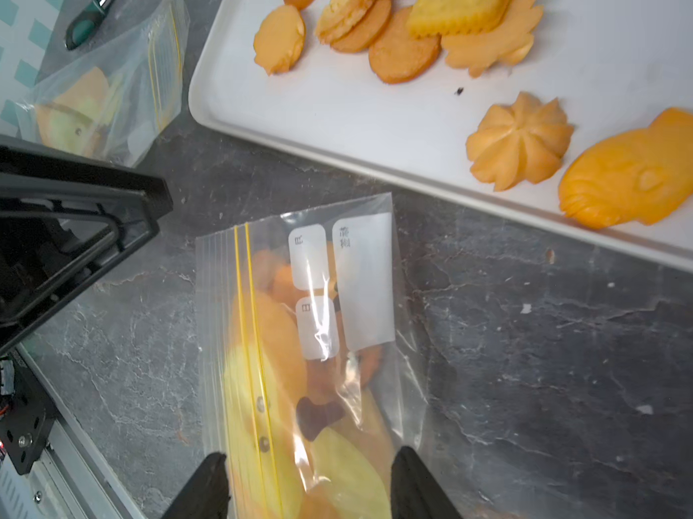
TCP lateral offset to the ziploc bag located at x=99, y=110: Left by 221 millimeters.
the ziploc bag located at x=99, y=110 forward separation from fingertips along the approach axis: 331 millimeters.
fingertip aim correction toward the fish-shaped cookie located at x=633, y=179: Right by 127 millimeters / up by 65 millimeters.
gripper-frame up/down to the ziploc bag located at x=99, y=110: Up by 87 millimeters.
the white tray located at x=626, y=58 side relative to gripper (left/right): Right.
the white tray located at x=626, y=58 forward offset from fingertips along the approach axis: 116 millimeters.
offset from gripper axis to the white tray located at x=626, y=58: Right by 144 millimeters / up by 107 millimeters.
